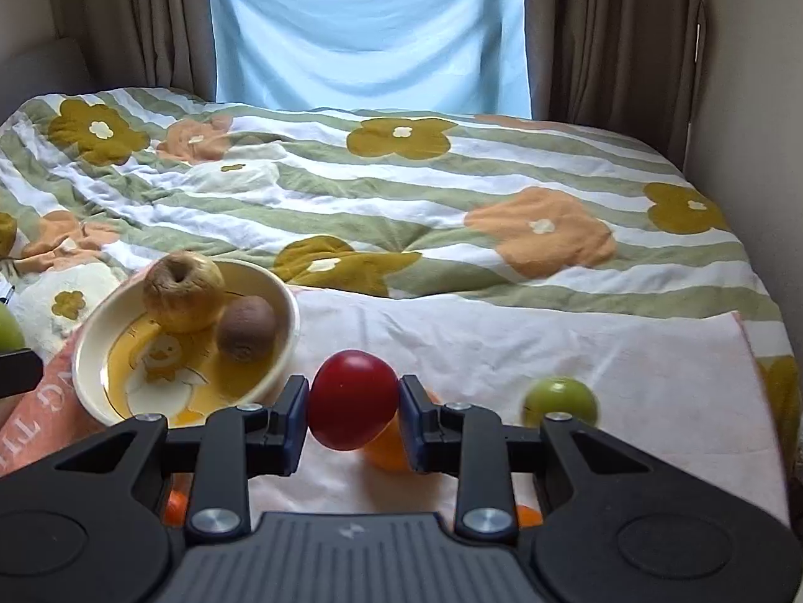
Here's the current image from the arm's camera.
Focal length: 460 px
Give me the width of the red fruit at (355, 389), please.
1.0 in
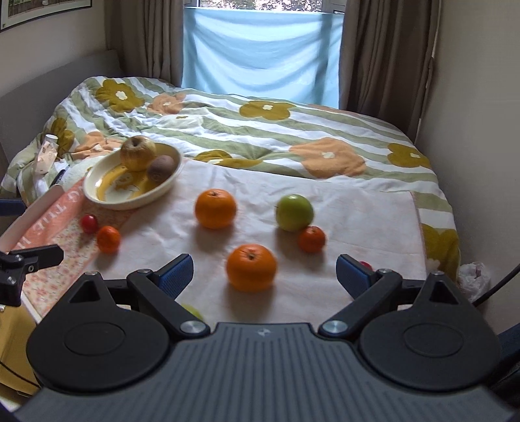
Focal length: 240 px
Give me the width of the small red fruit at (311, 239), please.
1.3 in
